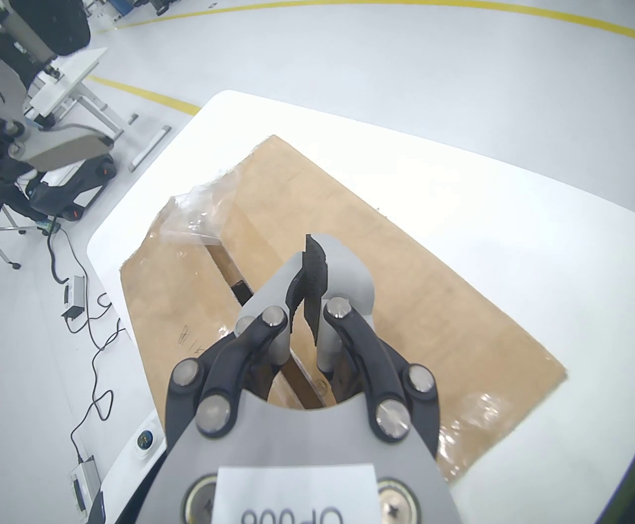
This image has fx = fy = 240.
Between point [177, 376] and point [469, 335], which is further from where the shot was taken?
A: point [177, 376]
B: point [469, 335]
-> B
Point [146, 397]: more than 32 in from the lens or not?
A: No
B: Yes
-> B
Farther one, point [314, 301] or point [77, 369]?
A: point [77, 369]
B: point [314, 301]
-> A
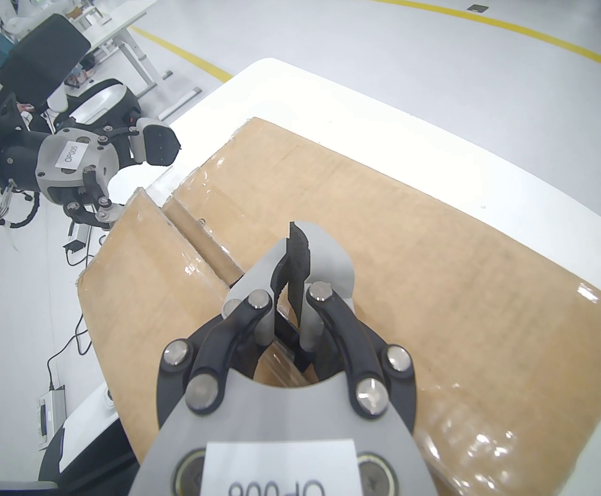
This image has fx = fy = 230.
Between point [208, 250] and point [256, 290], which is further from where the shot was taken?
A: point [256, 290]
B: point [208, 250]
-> B
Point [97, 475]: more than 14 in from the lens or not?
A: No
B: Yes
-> B
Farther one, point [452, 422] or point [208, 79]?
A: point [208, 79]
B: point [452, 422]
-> A
